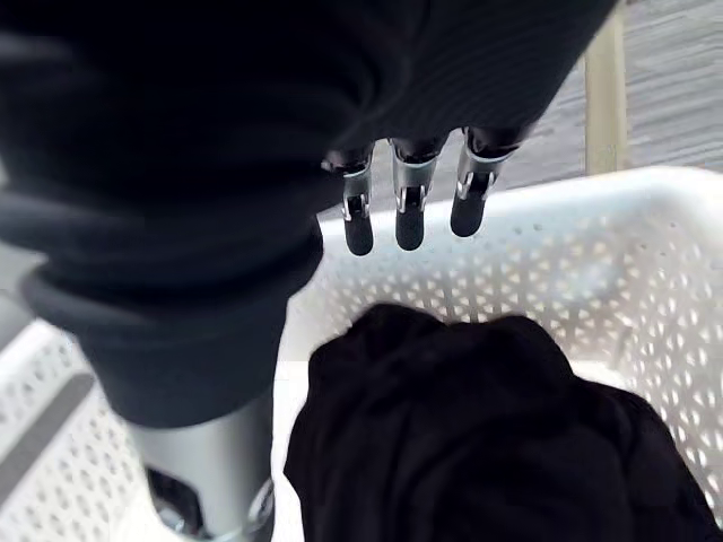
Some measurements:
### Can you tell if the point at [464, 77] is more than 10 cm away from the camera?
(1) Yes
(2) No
2

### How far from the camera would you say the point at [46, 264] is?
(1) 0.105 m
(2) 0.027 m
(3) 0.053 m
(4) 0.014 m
3

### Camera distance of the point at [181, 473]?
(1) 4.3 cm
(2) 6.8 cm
2

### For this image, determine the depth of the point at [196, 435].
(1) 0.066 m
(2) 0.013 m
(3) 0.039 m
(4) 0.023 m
1

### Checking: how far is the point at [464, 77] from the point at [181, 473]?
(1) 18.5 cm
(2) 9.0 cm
2

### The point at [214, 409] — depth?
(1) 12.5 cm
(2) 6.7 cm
2

